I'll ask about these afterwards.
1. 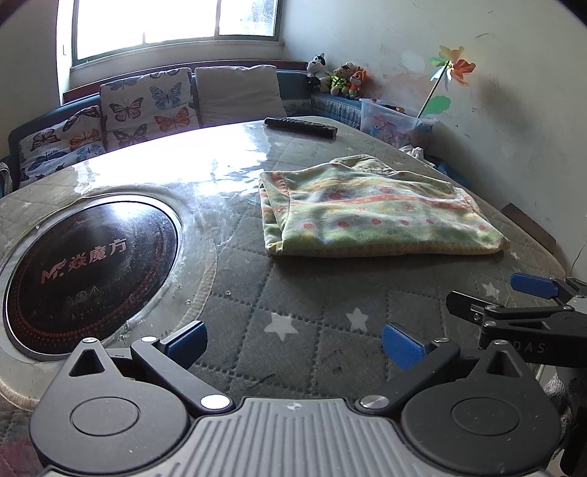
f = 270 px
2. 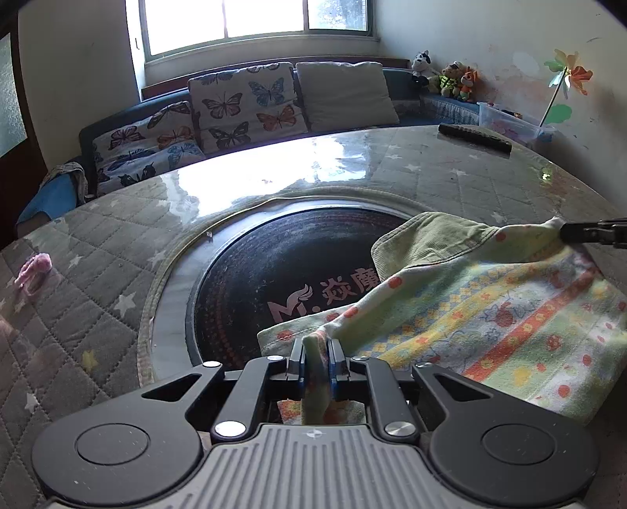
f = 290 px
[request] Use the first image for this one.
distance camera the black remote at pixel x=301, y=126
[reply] 56.5 centimetres
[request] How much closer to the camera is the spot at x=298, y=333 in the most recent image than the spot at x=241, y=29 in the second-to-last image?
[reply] 181.7 centimetres
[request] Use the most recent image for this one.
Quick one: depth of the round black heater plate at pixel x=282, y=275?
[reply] 23.9 centimetres
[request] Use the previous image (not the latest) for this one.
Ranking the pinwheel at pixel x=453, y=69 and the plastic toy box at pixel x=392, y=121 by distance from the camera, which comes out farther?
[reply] The plastic toy box
